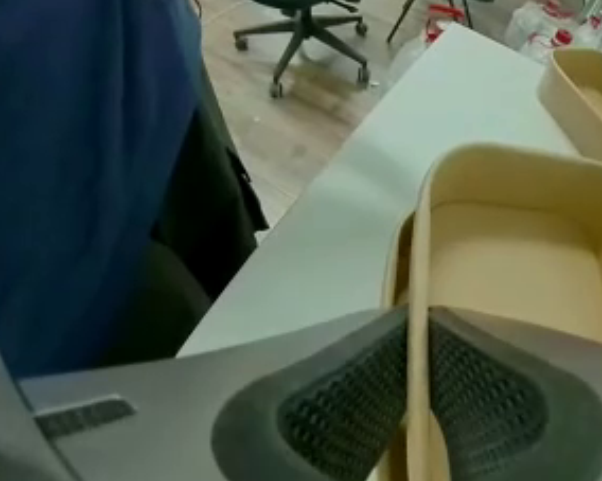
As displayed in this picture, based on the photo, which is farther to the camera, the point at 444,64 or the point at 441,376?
the point at 444,64

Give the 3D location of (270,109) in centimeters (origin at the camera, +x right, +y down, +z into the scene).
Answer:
(-14.6, -51.8, 126.5)

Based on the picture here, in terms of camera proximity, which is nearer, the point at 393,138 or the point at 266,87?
the point at 393,138

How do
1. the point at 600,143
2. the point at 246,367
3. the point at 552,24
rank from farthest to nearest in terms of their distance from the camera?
the point at 552,24
the point at 600,143
the point at 246,367

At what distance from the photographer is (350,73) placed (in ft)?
4.36

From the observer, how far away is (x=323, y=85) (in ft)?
4.27

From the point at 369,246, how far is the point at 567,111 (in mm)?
221

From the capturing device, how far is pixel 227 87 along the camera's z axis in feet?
4.33

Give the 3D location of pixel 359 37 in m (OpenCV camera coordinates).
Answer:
(0.245, -1.046, 1.432)

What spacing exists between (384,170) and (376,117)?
49 mm

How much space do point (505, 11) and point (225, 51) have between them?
6.562 feet

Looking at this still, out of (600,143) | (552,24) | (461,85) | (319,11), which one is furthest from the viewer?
(319,11)

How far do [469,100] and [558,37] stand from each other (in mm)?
1015

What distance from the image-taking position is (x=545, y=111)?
0.23m

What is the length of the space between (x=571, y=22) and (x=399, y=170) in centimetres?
142.5

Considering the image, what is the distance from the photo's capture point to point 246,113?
1.26m

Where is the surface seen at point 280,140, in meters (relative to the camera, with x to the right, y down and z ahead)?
(-0.088, -0.367, 1.205)

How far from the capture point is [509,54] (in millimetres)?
259

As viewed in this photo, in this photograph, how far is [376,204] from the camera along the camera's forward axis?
0.674 feet

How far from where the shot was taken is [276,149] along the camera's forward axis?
1194mm

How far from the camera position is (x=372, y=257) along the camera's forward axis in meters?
0.19

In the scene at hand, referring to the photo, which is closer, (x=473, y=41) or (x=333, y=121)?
(x=473, y=41)

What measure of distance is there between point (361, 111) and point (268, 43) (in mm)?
632
